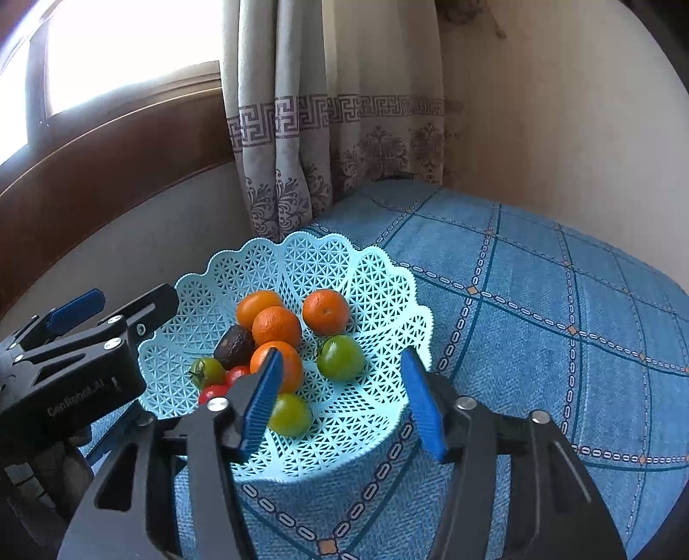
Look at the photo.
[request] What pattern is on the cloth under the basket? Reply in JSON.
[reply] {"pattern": "denim-look patchwork with chain-like lines"}
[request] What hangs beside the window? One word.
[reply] Curtain
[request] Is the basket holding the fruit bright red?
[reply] No, the basket is light blue.
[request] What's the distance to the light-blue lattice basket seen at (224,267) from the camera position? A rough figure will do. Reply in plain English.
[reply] The light-blue lattice basket seen at (224,267) sits 240 millimeters from the camera.
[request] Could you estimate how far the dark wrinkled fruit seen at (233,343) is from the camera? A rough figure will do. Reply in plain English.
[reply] The distance between the camera and the dark wrinkled fruit seen at (233,343) comes out to 190 millimeters.
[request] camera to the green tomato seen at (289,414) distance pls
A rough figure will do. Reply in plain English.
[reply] The estimated depth of the green tomato seen at (289,414) from the camera is 148 millimeters.
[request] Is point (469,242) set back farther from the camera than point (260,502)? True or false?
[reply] True.
